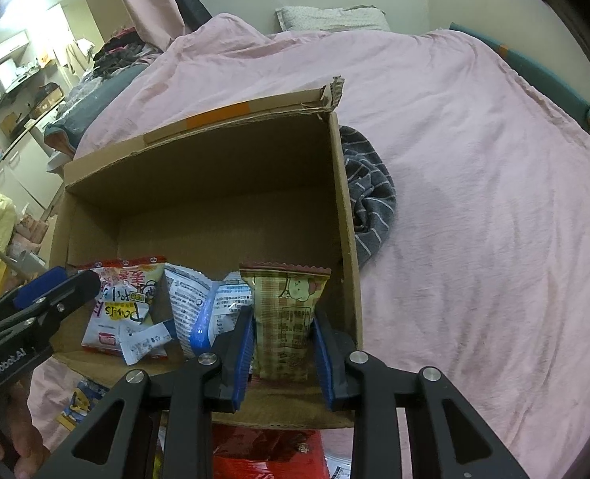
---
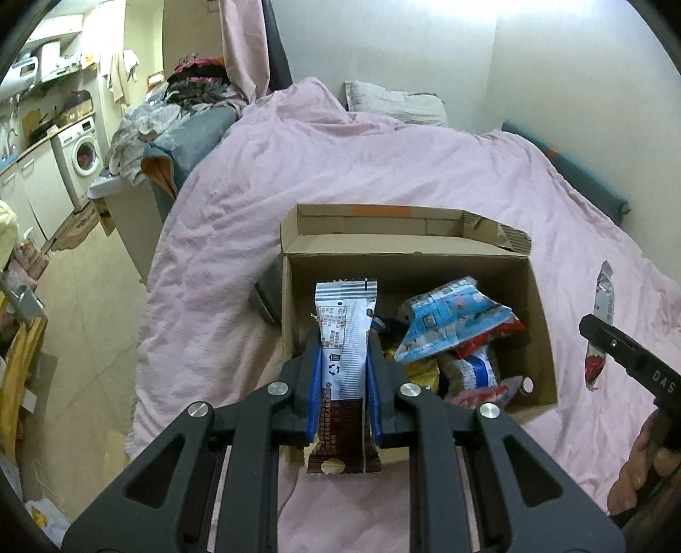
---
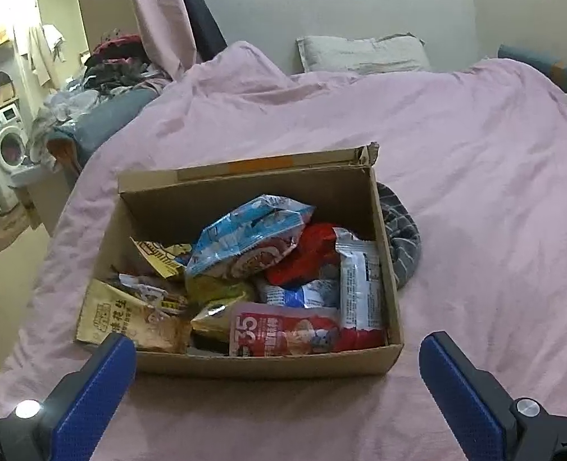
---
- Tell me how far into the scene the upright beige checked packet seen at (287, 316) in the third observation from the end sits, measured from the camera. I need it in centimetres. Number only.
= 10.5
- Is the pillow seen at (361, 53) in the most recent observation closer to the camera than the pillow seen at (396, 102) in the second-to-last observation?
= No.
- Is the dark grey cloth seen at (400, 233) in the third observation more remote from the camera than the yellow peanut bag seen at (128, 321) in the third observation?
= Yes.
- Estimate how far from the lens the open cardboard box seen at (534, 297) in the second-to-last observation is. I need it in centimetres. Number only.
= 24.5
